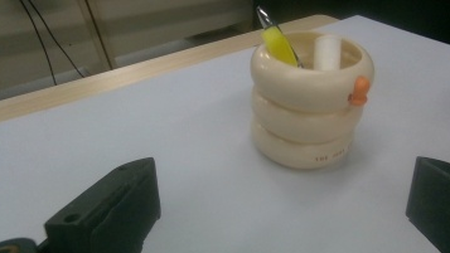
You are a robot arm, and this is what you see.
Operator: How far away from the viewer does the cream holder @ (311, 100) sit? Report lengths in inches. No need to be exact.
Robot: It's 8 in away.
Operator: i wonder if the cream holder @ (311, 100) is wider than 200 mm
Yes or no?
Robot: No
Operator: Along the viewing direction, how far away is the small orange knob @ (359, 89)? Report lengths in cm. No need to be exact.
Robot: The depth is 20 cm.
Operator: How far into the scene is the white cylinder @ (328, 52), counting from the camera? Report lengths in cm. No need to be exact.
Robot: Around 24 cm.
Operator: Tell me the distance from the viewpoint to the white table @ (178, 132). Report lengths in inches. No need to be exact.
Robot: The white table @ (178, 132) sits about 12 in away.
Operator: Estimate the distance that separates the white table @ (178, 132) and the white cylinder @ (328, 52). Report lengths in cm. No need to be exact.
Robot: About 17 cm apart.
